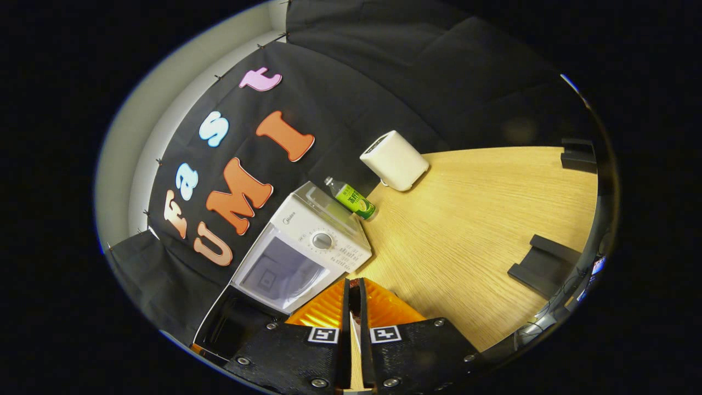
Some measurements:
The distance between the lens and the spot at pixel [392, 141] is 43 centimeters.
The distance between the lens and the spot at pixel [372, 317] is 8 centimeters.
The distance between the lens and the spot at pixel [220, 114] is 66 centimeters.
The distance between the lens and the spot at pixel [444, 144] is 81 centimeters.
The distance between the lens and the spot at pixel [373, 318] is 8 centimeters.
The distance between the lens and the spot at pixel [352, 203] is 55 centimeters.
